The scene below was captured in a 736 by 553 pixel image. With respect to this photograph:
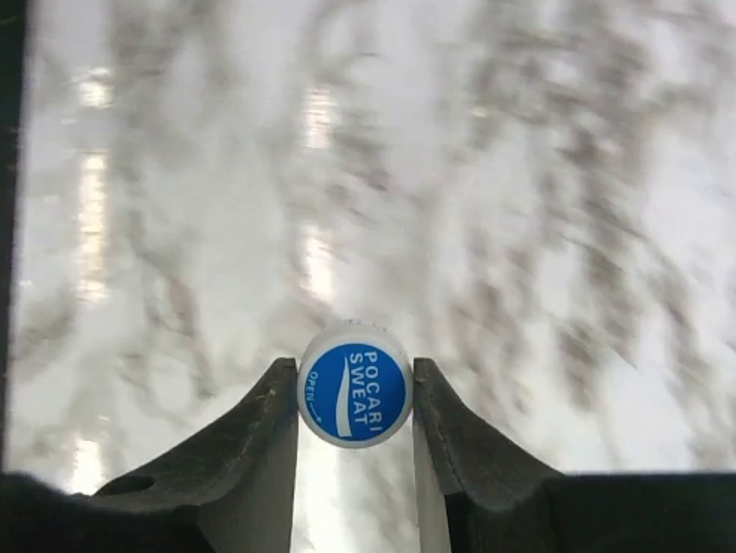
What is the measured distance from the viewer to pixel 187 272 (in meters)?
0.377

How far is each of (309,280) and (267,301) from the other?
0.031 metres

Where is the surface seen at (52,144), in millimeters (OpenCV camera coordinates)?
(-195, -82, 367)

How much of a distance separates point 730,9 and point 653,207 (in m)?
0.191

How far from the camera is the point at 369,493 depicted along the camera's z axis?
0.388 m

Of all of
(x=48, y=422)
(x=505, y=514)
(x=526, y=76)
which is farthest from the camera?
(x=526, y=76)

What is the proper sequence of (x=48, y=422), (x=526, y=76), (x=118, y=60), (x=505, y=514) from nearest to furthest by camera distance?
(x=505, y=514) → (x=48, y=422) → (x=118, y=60) → (x=526, y=76)

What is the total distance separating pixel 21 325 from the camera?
13.94 inches

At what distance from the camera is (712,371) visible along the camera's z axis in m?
0.453

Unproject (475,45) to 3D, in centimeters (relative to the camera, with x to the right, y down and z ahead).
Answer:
(7.9, -17.0, 43.3)

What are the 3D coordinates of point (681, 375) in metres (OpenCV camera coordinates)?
(0.245, 0.077, 0.447)

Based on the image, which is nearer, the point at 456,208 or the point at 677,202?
the point at 456,208

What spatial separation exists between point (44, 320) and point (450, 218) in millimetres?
270

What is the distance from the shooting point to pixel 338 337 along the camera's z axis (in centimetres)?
13.3

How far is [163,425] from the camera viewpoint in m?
0.366

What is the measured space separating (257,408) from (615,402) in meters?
0.391

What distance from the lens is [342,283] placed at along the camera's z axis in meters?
0.397

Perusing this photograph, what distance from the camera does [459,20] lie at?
1.418 feet

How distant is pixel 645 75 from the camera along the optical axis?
462mm

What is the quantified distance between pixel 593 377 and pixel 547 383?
0.038 meters

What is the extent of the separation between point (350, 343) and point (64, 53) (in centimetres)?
34.2

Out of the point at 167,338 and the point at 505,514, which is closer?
the point at 505,514

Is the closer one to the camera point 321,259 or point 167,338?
point 167,338
